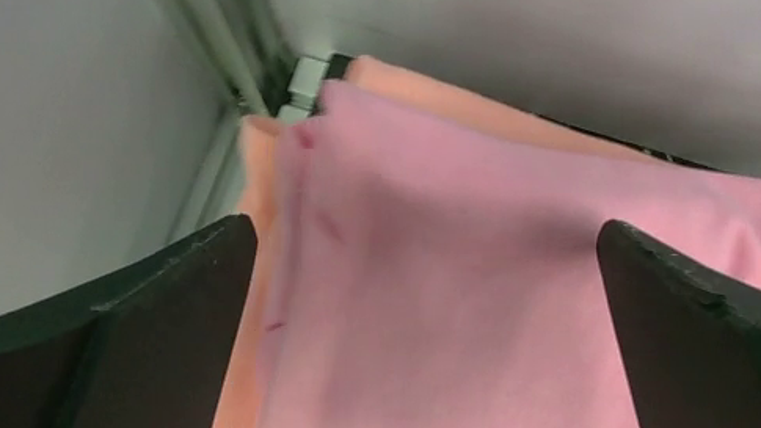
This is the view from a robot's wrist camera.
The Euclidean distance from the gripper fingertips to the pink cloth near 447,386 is four centimetres.
